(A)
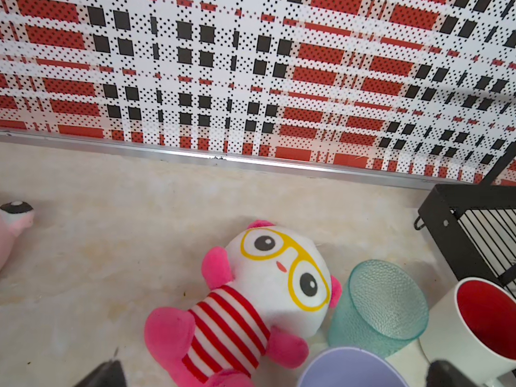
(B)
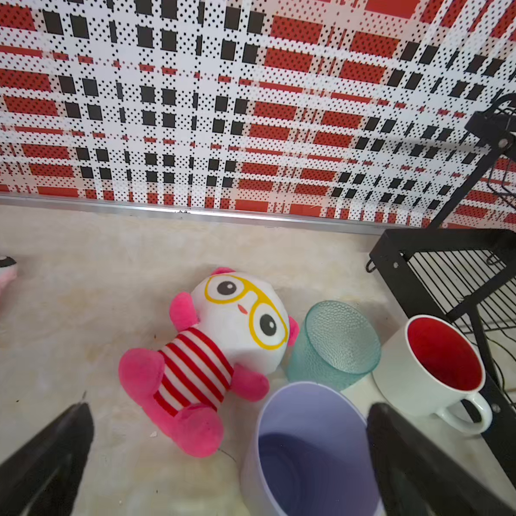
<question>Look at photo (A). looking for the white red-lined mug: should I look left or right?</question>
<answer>right</answer>
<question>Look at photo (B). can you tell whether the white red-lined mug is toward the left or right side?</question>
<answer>right</answer>
